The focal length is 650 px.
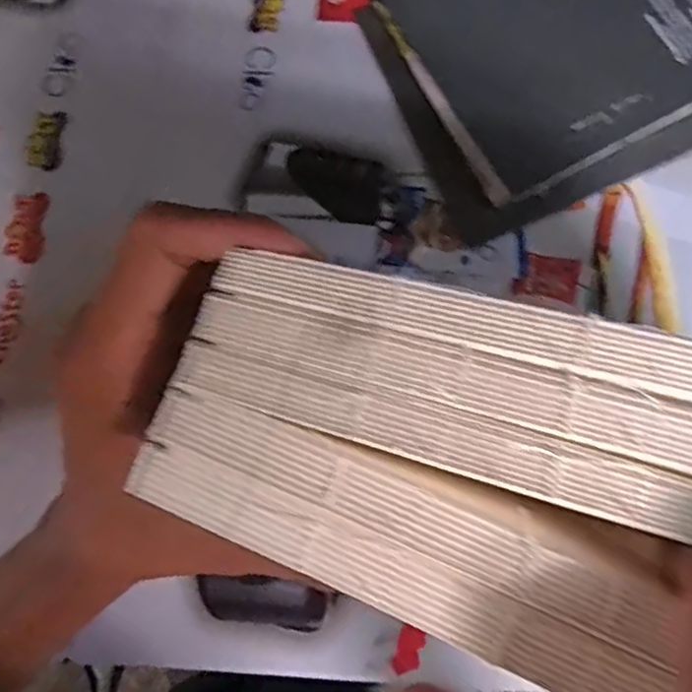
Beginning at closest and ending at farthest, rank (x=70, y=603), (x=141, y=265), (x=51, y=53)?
(x=141, y=265), (x=70, y=603), (x=51, y=53)

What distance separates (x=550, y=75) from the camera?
332 millimetres

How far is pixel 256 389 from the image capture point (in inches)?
6.88

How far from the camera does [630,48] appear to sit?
32.9 centimetres

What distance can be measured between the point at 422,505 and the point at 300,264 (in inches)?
2.82

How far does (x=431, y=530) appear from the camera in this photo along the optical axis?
0.532 ft

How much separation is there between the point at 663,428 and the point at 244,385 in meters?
0.109

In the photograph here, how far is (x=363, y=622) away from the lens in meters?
0.310

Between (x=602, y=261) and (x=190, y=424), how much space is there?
0.236 metres

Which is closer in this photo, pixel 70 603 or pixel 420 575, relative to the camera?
pixel 420 575

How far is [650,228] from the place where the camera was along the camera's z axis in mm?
322

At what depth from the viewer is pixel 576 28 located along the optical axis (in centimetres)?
33.6

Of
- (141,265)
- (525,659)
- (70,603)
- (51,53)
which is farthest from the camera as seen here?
(51,53)

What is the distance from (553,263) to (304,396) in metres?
0.202

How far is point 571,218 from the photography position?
32.7cm

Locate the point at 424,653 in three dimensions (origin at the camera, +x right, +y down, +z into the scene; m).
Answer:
(0.038, 0.140, 0.307)

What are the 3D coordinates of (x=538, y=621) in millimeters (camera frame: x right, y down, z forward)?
(47, 66, 157)

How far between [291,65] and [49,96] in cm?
13.6

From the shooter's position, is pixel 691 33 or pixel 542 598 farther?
pixel 691 33

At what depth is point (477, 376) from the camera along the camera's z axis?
0.168 meters

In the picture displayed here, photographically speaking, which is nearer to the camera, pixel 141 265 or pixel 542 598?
pixel 542 598

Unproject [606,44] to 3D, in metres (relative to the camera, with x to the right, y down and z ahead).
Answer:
(0.145, -0.168, 0.332)

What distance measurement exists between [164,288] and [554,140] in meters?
0.230
